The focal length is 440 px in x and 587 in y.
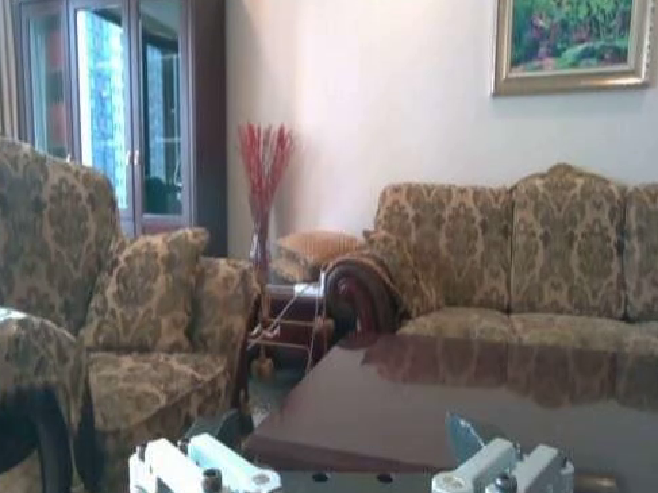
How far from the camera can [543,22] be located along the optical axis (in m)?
2.538

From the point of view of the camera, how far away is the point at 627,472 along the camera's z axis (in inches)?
27.47

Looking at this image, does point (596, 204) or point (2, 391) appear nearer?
point (2, 391)

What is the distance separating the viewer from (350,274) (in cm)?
199.4

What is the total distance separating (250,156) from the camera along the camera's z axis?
2877 mm

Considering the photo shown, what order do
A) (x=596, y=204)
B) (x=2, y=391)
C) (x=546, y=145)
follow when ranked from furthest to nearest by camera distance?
(x=546, y=145), (x=596, y=204), (x=2, y=391)

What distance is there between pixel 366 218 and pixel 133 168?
5.138 ft

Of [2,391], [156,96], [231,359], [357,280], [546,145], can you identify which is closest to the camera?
[2,391]

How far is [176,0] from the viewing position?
2767 mm

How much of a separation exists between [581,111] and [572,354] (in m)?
1.595

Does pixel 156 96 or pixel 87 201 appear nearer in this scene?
pixel 87 201

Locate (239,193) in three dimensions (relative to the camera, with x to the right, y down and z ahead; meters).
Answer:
(-0.649, -0.280, 3.149)

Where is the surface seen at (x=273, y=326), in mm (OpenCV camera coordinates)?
(-282, 298, 2165)

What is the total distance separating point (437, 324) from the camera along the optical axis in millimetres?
1917

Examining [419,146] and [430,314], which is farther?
[419,146]

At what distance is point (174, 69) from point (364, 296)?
5.774 ft

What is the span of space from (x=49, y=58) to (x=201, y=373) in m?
2.773

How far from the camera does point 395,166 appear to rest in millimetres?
2810

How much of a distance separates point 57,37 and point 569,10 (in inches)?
130.09

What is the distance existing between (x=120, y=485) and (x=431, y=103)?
7.658 feet

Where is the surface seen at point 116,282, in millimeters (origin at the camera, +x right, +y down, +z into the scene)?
(-757, 98, 1533)

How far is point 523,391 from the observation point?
1.018 metres

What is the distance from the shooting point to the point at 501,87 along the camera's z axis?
8.564 feet
